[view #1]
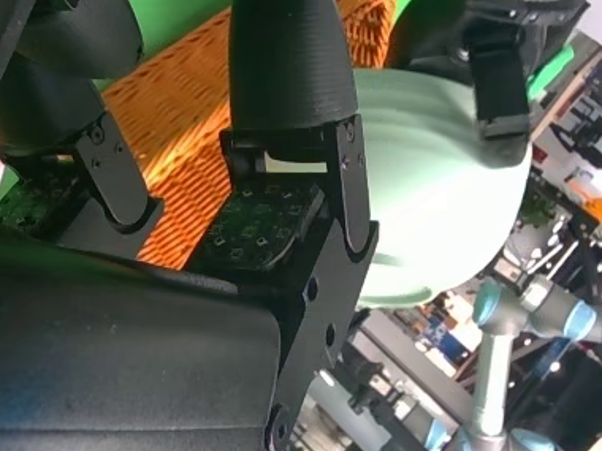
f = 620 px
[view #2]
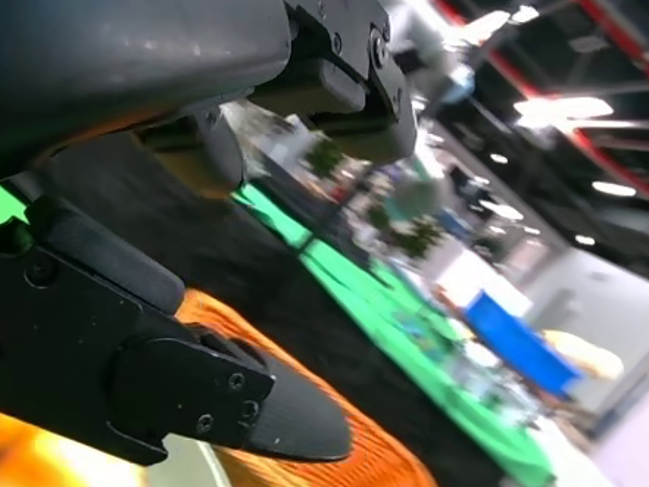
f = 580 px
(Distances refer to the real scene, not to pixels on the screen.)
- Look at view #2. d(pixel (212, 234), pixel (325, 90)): 86.4 centimetres
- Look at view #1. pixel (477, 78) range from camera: 33.9 centimetres
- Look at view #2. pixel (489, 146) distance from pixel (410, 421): 413.7 centimetres
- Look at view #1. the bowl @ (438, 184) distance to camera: 35.5 centimetres
